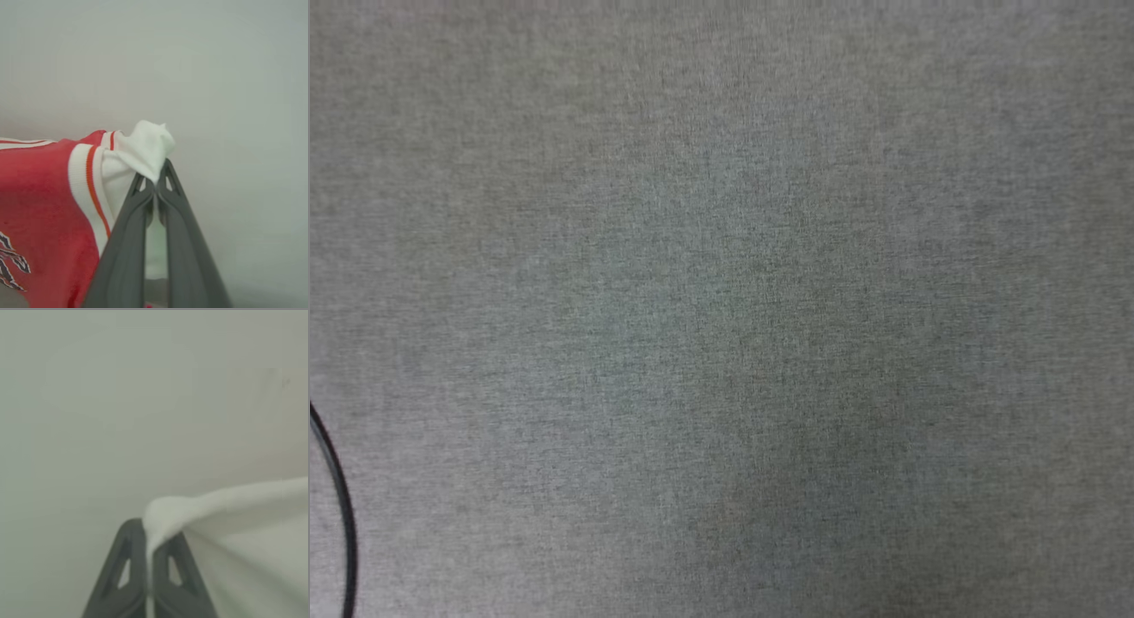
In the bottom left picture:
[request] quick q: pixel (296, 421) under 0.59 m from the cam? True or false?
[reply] True.
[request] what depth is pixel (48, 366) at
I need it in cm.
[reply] It's about 26.4 cm away.
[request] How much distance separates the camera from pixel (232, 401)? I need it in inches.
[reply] I'd say 10.4 in.
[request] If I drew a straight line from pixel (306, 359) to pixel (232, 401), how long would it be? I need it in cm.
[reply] Around 4.9 cm.
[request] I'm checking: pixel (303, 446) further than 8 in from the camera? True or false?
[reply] True.
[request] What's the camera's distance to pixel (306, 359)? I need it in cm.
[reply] It's 25.3 cm away.
